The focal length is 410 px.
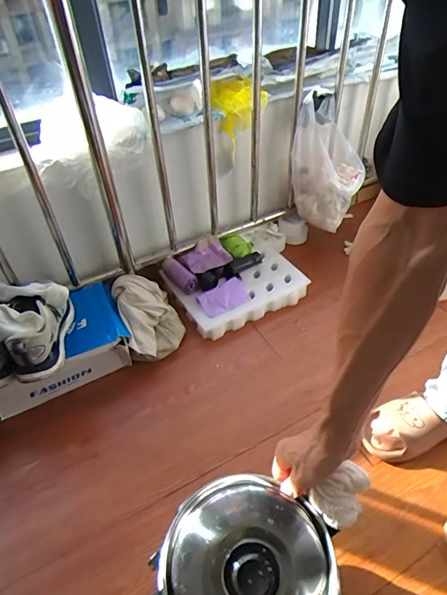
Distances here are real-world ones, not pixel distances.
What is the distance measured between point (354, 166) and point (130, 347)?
0.78m

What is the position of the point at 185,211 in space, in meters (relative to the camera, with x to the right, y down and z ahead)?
(-0.102, -0.229, 1.087)

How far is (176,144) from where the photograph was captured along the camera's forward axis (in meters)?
0.97

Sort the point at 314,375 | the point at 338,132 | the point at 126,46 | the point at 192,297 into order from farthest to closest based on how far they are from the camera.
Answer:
the point at 126,46 → the point at 338,132 → the point at 192,297 → the point at 314,375

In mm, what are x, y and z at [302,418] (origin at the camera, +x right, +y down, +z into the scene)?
(167, 256, 863)

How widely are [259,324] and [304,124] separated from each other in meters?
0.53

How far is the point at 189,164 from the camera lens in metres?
1.04

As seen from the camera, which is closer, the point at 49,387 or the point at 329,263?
the point at 49,387

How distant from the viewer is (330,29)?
110.3cm

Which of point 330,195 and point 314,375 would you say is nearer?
point 314,375

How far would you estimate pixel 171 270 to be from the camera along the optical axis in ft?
3.49

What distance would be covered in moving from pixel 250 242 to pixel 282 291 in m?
0.21

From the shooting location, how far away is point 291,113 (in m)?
1.12

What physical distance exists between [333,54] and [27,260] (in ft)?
3.06

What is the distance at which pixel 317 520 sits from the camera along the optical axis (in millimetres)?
513

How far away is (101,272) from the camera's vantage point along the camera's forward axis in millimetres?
1082

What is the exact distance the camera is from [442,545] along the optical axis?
2.228 feet

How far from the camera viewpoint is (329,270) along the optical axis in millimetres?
1183

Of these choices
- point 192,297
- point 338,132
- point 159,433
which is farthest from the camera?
point 338,132

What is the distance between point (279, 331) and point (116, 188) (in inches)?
20.61

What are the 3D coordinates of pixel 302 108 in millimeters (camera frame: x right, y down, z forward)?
(199, -476, 1030)

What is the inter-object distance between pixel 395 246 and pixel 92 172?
73.6cm
